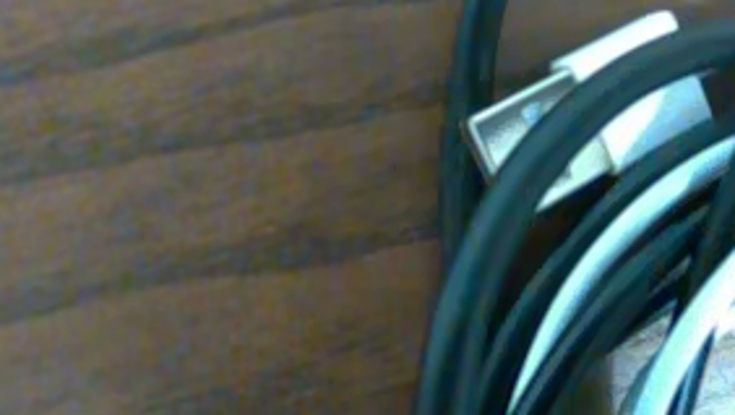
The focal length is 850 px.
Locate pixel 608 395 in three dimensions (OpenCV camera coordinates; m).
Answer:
(0.028, 0.022, 0.096)

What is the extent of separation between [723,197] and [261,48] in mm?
52

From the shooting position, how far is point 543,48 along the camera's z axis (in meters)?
0.095

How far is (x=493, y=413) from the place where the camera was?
88 millimetres

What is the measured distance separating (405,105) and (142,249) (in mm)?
33

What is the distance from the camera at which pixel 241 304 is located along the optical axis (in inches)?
3.82

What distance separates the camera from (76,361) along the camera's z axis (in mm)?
98

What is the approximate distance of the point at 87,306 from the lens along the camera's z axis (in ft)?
0.319

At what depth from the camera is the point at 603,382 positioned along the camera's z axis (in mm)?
96

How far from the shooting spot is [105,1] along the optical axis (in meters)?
0.094

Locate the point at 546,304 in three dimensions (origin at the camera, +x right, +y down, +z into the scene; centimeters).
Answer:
(1.9, 1.0, 8.9)

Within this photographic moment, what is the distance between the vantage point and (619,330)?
0.292ft

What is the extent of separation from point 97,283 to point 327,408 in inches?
1.13

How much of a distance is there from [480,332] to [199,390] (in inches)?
1.36

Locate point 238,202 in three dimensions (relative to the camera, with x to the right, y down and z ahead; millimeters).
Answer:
(-14, -1, 96)

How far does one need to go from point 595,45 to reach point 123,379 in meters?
0.064

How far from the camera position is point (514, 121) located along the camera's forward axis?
90 millimetres
